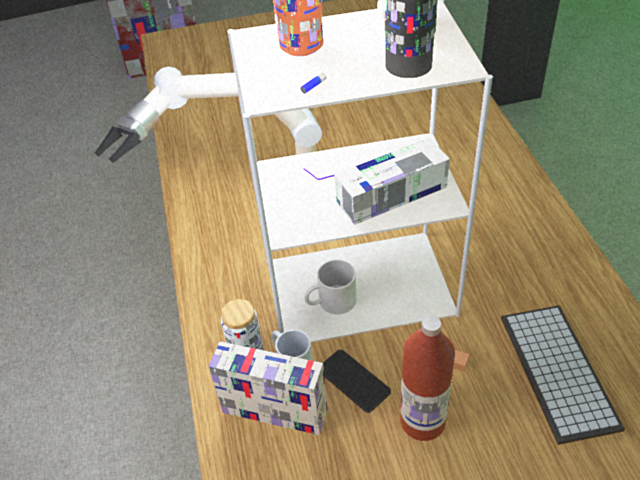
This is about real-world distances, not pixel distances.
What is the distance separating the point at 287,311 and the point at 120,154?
50.4cm

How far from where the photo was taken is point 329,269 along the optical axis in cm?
158.2

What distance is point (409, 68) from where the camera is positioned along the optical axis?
1115 millimetres

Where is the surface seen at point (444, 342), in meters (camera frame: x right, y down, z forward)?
(0.206, 0.169, 1.189)

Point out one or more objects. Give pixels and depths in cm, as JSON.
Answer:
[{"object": "box", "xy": [270, 387], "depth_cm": 130.0}, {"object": "jar", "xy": [241, 324], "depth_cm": 138.7}]

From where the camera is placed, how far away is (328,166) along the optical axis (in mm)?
1455

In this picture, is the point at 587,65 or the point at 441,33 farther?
the point at 587,65

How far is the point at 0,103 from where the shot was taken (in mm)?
3412

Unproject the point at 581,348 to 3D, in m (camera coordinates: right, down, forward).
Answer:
(0.533, 0.221, 1.466)

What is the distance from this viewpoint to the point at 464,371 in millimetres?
1461

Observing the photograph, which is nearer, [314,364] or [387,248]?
[314,364]

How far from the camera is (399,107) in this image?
208.6 cm

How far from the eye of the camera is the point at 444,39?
1201mm

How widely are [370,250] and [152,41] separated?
1.21 m

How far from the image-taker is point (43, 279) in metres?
2.62

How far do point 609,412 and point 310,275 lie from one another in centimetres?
68.6

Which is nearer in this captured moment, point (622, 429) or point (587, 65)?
point (622, 429)

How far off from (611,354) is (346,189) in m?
0.66
